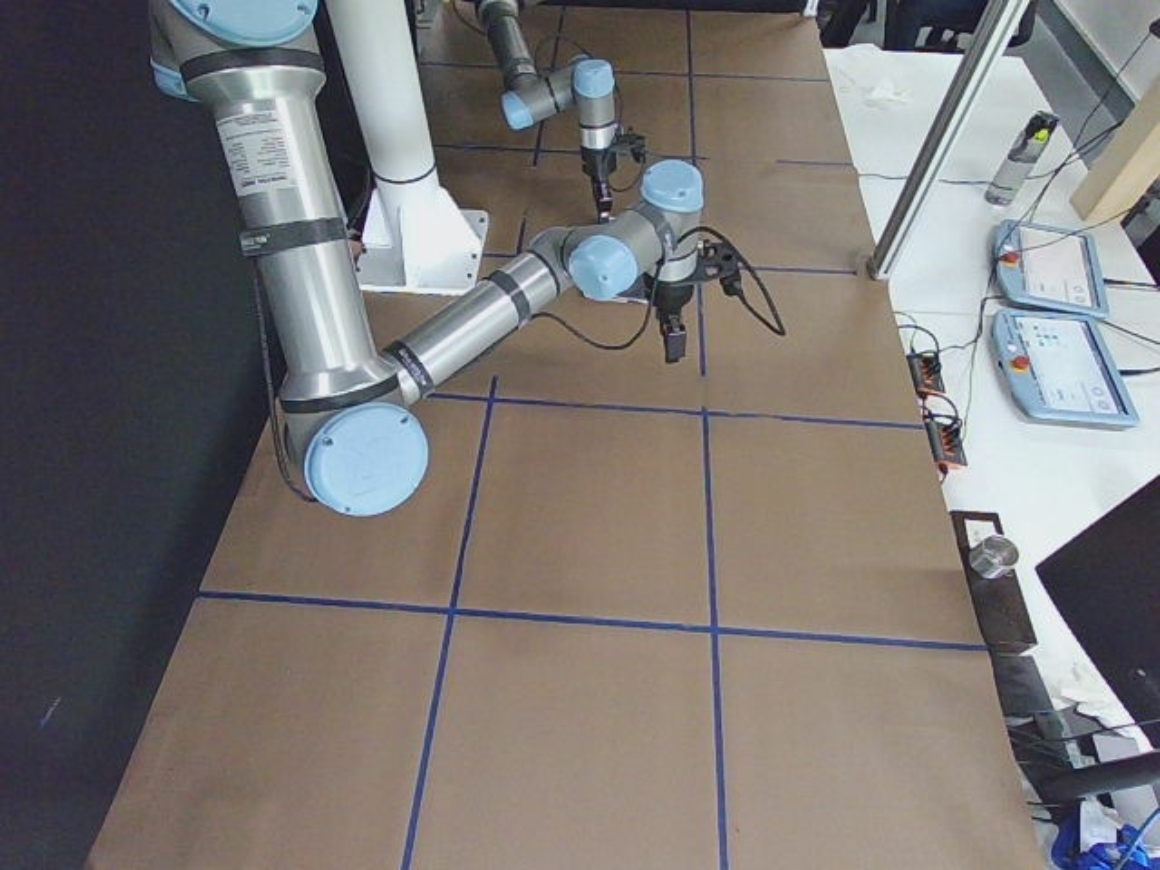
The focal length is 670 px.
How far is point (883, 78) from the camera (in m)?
2.114
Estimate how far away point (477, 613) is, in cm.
102.6
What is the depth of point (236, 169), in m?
0.582
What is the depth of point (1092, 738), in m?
0.994
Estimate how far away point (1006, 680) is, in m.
1.026
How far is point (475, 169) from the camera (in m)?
1.665
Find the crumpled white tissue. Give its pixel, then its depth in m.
(885, 95), 2.036 m
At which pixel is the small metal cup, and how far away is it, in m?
(990, 557), 1.086 m
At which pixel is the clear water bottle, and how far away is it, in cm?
(1021, 156), 168.0 cm
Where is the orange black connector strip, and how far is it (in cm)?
(945, 439), 128.4 cm
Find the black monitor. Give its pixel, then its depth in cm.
(1104, 579), 88.6 cm
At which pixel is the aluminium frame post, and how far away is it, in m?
(997, 35), 1.020 m
